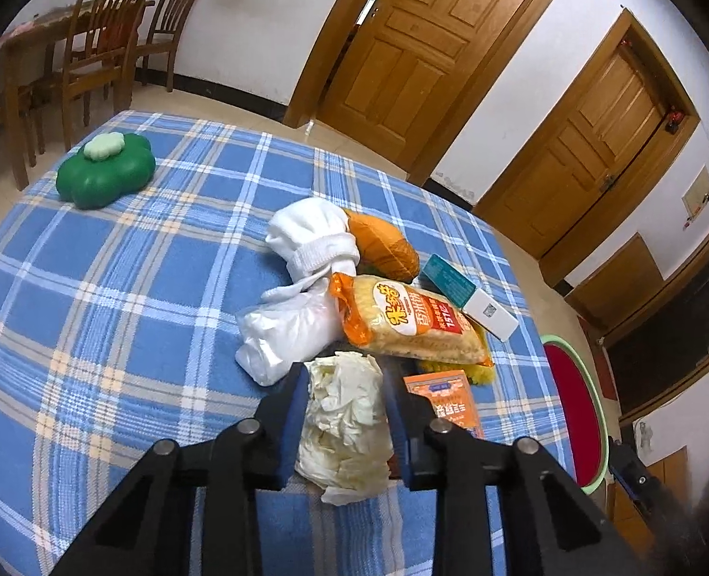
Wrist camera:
The segment joining the snack packet at (x=409, y=325) and the table at (x=116, y=287) has a length of 17.2 cm.
In camera coordinates, the snack packet at (x=409, y=325) has a depth of 14.3 cm.
The nearer to the camera, of the point at (x=476, y=427) and the point at (x=405, y=294), is the point at (x=476, y=427).
From the viewpoint of this photo, the orange box at (x=445, y=400) is 12.9 cm away.
Between the point at (x=177, y=161) and the crumpled paper at (x=345, y=419), the more distant from the lens is the point at (x=177, y=161).
As the crow flies, the crumpled paper at (x=345, y=419) to the point at (x=227, y=202) is 18.9 cm.
The nearer to the camera, of the table at (x=116, y=287) and the point at (x=420, y=246), is the table at (x=116, y=287).
The camera depth at the point at (x=513, y=90) is 115.4 cm.
